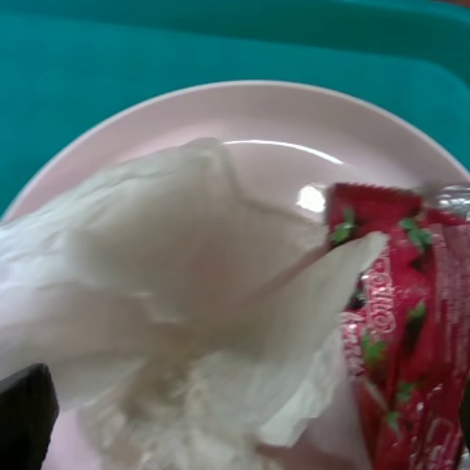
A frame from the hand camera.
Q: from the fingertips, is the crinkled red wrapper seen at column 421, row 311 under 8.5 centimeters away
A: yes
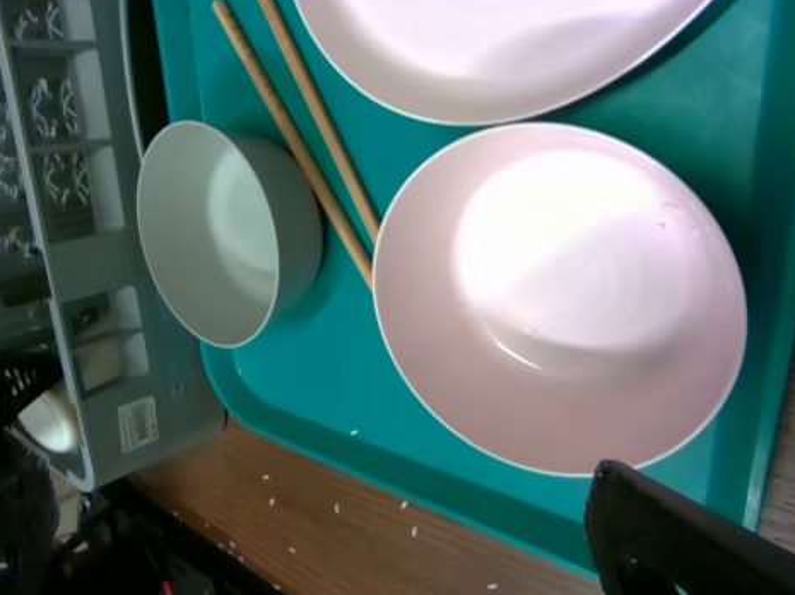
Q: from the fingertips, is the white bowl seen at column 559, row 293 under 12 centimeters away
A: no
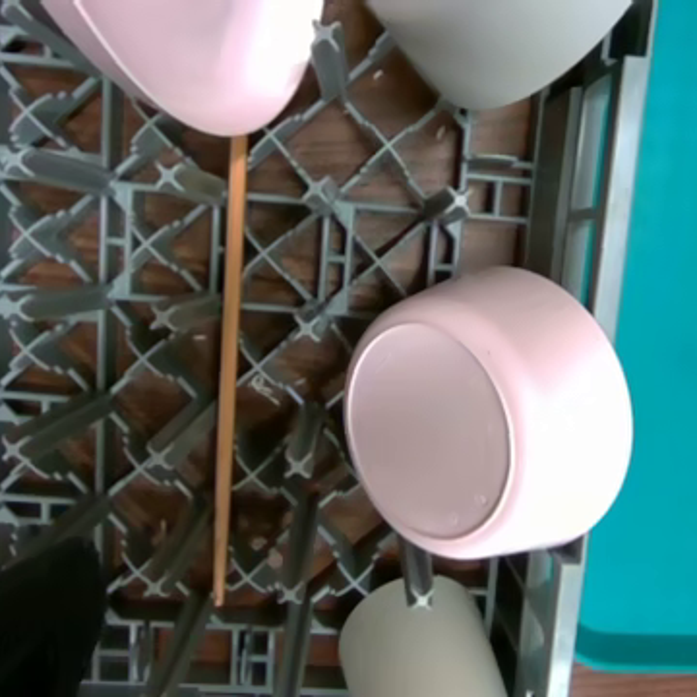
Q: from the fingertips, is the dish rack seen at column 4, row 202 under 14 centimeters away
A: no
